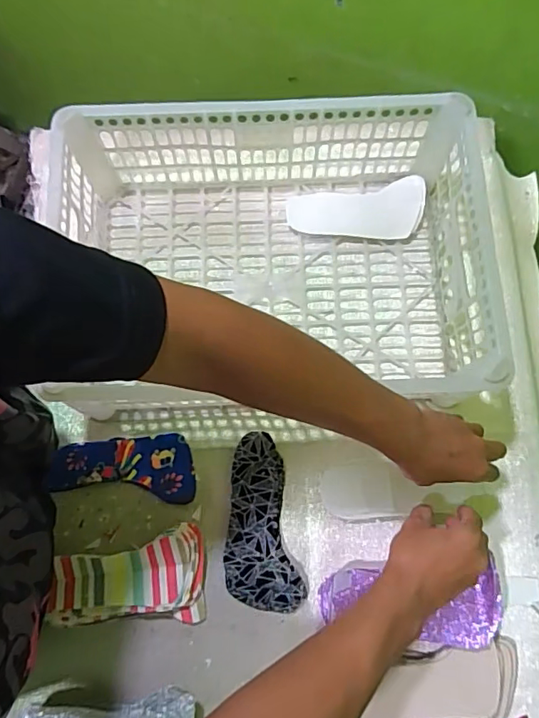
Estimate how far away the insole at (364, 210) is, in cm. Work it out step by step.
Opposite edges: (286, 223), (426, 197)
Real size ≈ 18.1 cm
Size in pixels = √((426 - 286)² + (223 - 197)²) = 142 px
Focal length ≈ 520 px
Distance from the camera = focal length · real size / size in pixels = 520 · 18.1 / 142 = 66.3 cm
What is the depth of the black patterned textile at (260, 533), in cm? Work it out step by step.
Opposite edges: (244, 435), (278, 613)
Real size ≈ 20.0 cm
Size in pixels = √((278 - 244)² + (613 - 435)²) = 181 px
Distance from the camera = focal length · real size / size in pixels = 520 · 20.0 / 181 = 57.5 cm
